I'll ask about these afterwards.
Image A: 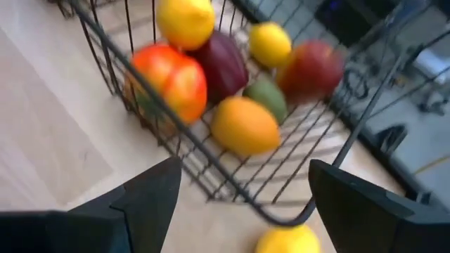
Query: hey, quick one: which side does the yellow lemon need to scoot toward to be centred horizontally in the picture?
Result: left
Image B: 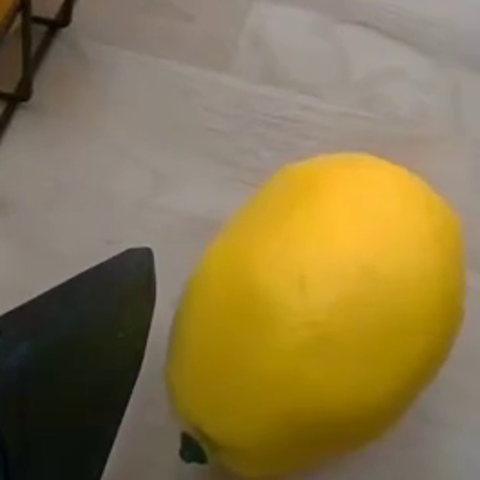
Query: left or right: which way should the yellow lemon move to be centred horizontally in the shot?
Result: left
